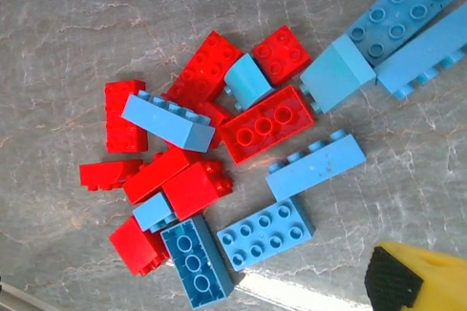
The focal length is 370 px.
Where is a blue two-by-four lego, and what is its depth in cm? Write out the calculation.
Location: (328, 159)
Opposite edges: (268, 185), (356, 143)
Size in the image = √((356 - 268)² + (185 - 143)²) = 98 px
Physical size ≈ 6.3 cm
Distance from the camera = focal length · physical size / size in the image = 370 · 6.3 / 98 = 23.8 cm
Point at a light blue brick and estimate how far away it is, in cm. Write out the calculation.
Location: (207, 282)
Opposite edges: (178, 271), (219, 253)
Size in the image = √((219 - 178)² + (271 - 253)²) = 45 px
Physical size ≈ 3.6 cm
Distance from the camera = focal length · physical size / size in the image = 370 · 3.6 / 45 = 29.6 cm
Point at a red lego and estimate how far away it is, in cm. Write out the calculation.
Location: (282, 115)
Opposite edges: (226, 146), (305, 103)
Size in the image = √((305 - 226)² + (146 - 103)²) = 90 px
Physical size ≈ 6.5 cm
Distance from the camera = focal length · physical size / size in the image = 370 · 6.5 / 90 = 26.7 cm
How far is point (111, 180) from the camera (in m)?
0.317
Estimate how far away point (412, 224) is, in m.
0.244
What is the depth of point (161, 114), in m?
0.261
